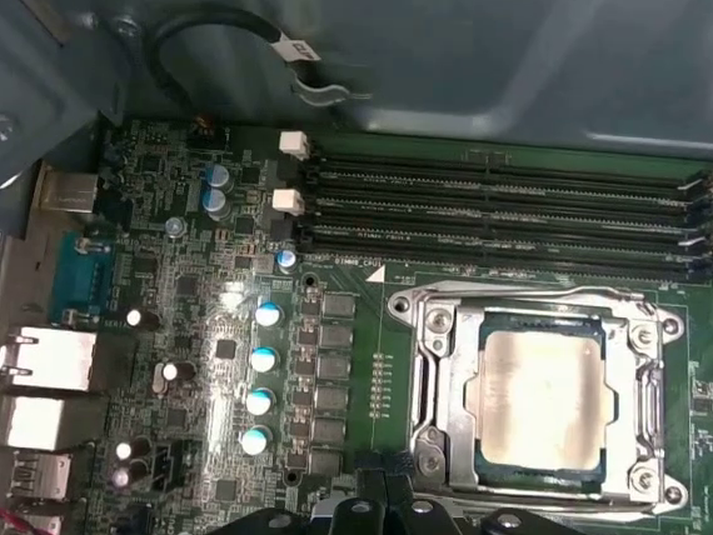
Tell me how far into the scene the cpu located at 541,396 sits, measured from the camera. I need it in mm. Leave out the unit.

162

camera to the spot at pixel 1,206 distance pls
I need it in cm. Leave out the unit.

13.8

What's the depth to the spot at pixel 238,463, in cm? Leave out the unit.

16.4

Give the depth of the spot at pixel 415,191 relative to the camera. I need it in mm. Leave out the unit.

181

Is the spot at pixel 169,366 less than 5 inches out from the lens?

no

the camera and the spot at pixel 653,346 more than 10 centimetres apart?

yes

